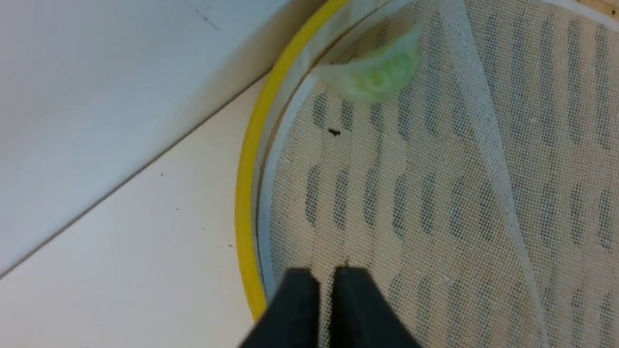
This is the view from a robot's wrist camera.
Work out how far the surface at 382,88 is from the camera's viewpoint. 31.2 centimeters.
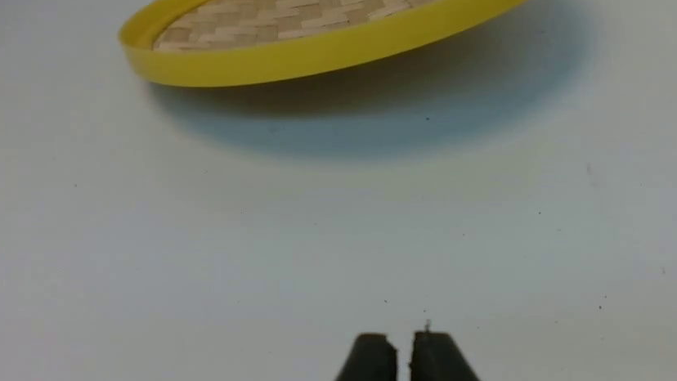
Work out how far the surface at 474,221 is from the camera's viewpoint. 33.8 centimeters.
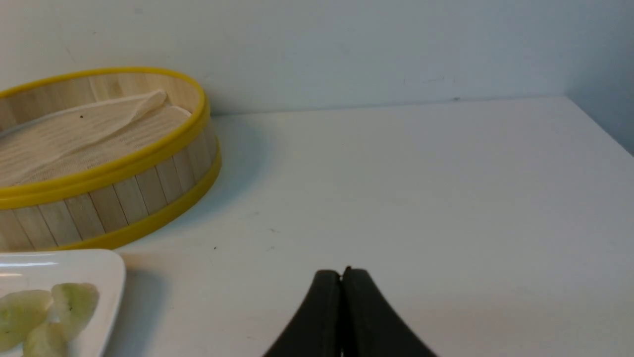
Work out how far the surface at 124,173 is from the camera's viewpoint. 34.2 centimeters.
